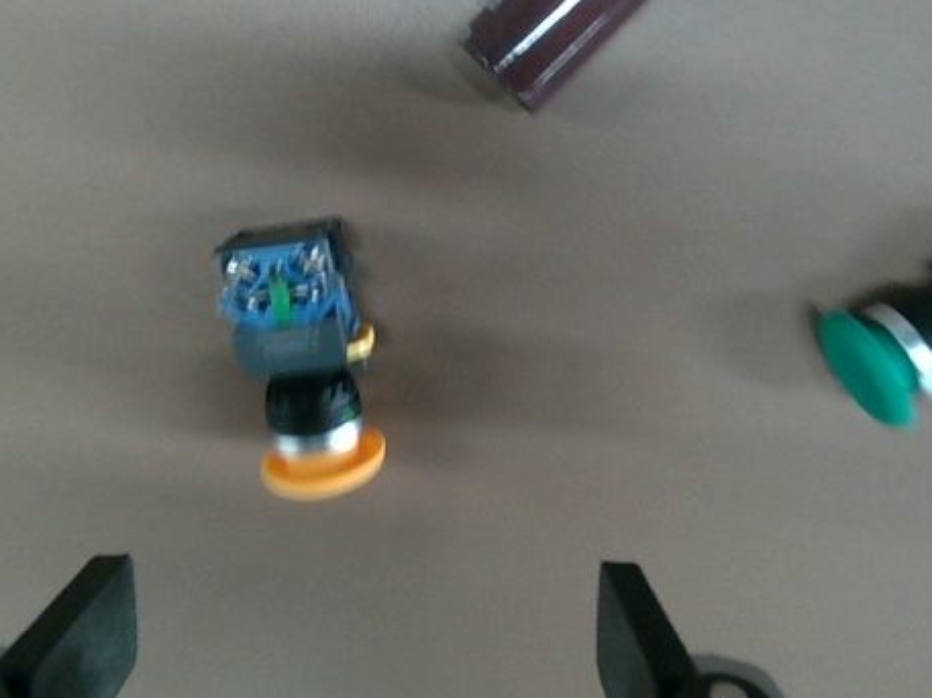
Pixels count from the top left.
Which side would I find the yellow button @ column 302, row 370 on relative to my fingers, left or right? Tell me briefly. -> Left for the yellow button @ column 302, row 370.
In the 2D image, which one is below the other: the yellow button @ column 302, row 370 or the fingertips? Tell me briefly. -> The fingertips appear below the yellow button @ column 302, row 370 in the 2D image.
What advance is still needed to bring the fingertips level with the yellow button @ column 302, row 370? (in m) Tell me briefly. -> 0.072 m from the fingertips.
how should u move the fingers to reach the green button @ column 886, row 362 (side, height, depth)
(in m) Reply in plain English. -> To get to the green button @ column 886, row 362: 0.145 m to the right, 0.032 m up and 0.066 m forward.
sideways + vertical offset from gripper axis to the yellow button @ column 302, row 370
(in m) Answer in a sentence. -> In gripper coordinates, pointing the fingers straight at the yellow button @ column 302, row 370 calls for a shift of 0.024 m to the left and 0.028 m up.
